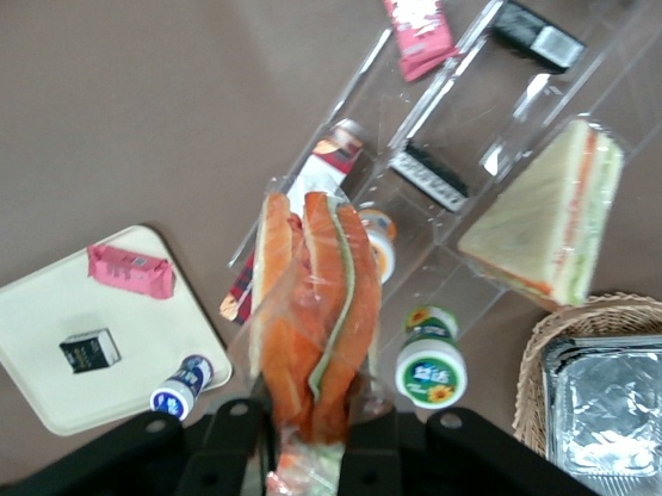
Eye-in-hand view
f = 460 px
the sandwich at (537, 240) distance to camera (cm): 31.4
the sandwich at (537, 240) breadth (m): 0.087
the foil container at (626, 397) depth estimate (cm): 52.7
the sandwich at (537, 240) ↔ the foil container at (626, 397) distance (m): 0.348
